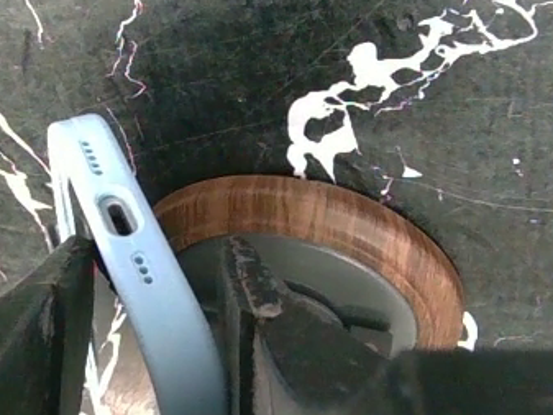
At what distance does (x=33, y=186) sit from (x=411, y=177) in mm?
104

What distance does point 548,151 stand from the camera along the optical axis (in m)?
0.156

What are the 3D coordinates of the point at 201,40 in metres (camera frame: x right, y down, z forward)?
(-0.016, -0.036, 0.150)

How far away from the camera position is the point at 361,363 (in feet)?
0.275

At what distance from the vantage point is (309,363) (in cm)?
8.2

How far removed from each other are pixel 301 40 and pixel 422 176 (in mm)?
45

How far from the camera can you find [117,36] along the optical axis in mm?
153

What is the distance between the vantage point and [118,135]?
0.577ft

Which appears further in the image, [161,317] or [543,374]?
[161,317]

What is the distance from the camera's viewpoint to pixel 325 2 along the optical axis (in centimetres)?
13.8

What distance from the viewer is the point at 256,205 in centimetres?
17.3

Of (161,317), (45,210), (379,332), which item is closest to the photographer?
(161,317)

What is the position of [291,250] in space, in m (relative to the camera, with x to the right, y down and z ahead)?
(0.003, 0.010, 0.173)

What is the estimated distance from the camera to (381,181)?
0.561ft

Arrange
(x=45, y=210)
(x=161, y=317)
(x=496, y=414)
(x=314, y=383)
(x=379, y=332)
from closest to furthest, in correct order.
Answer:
(x=496, y=414)
(x=314, y=383)
(x=161, y=317)
(x=379, y=332)
(x=45, y=210)

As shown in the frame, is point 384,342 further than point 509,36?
Yes

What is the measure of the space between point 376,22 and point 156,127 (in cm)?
6.0

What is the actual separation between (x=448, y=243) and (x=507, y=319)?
0.109ft

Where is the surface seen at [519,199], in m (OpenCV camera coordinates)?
(0.054, -0.002, 0.167)

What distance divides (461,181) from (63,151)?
0.291ft

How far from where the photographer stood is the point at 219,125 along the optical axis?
0.167 m

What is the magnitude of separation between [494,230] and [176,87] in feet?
0.270

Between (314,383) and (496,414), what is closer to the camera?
(496,414)
